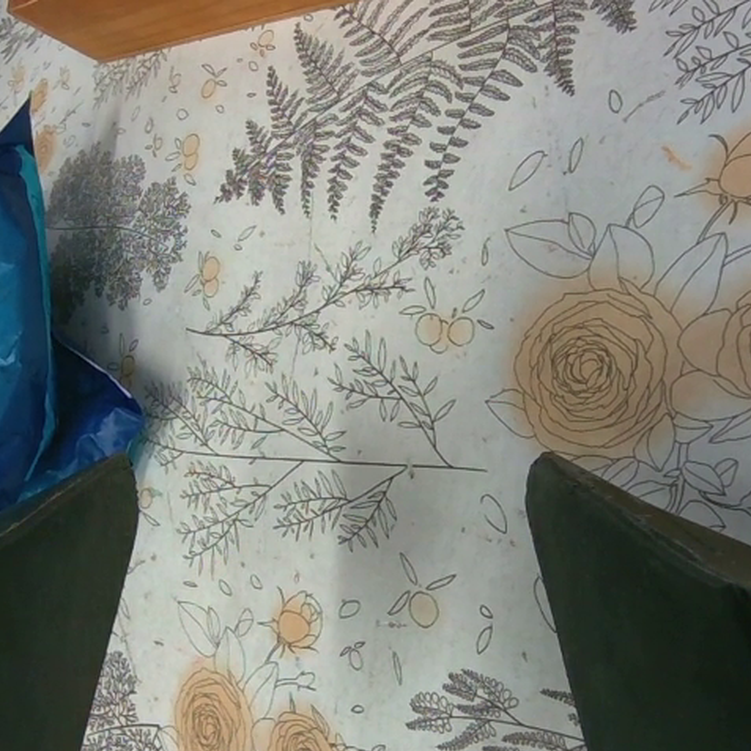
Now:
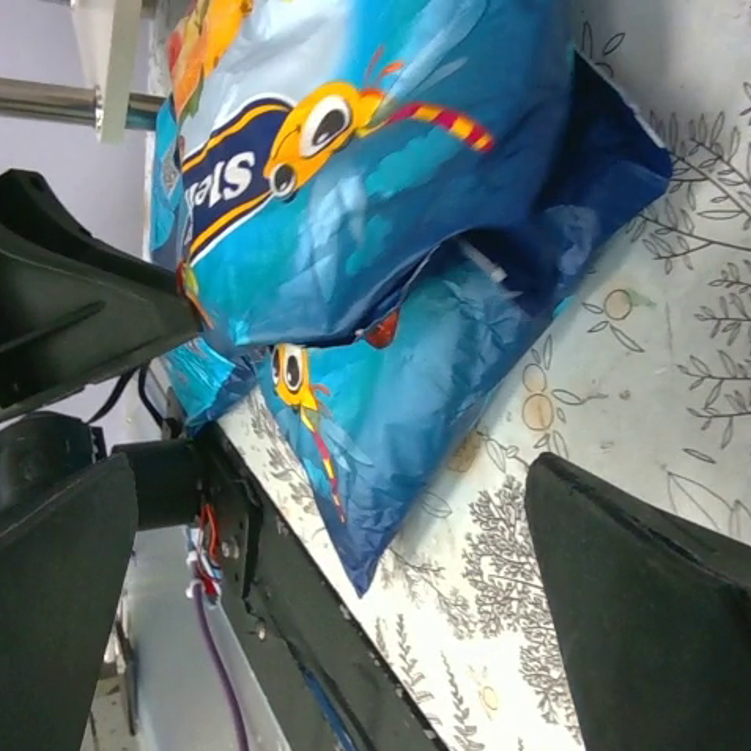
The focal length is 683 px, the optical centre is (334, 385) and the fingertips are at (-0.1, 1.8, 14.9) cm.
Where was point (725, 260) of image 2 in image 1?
[189, 461]
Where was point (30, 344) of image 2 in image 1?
out of view
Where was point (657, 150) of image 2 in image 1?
[137, 405]
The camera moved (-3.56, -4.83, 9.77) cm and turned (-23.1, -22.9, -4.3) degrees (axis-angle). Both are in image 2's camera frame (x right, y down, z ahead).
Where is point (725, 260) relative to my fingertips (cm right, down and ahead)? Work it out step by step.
Match in image 1: (189, 461)
Lens distortion: small
With the camera's turn undone = (189, 461) rotated by (23.1, 22.9, 4.3) degrees = (475, 175)
Parallax in x = 475 - 725 = -250 px
Pixels from centre = 475 - 334 = 141 px
Depth = (focal length · move right - pixels from centre · move ahead) / parallax = (683 · (-3.56) - 141 · 9.77) / (-250) = (-2431.48 - 1377.57) / (-250) = -3809.05 / (-250) = 15.2 cm
Right of the camera = (x - centre x) · depth / focal length = (725 - 334) · 15.2 / 683 = 8.7 cm
Down from the camera = (y - centre y) · depth / focal length = (260 - 385) · 15.2 / 683 = -2.8 cm
Offset = (right, down, depth) - fingertips = (8.7, -2.8, 15.2) - (-0.1, 1.8, 14.9) = (8.8, -4.6, 0.3) cm
If I closed now, would that point be between the fingertips? no
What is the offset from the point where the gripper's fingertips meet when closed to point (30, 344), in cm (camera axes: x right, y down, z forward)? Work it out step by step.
Match in image 1: out of view, so can't triangulate
Depth ≈ 24.8 cm
Right of the camera = (x - centre x) · depth / focal length = (30 - 334) · 24.8 / 683 = -11.0 cm
Down from the camera = (y - centre y) · depth / focal length = (344 - 385) · 24.8 / 683 = -1.5 cm
Offset = (right, down, depth) - fingertips = (-11.0, -1.5, 24.8) - (-0.1, 1.8, 14.9) = (-10.9, -3.3, 9.9) cm
If I closed now, would that point be between the fingertips? no
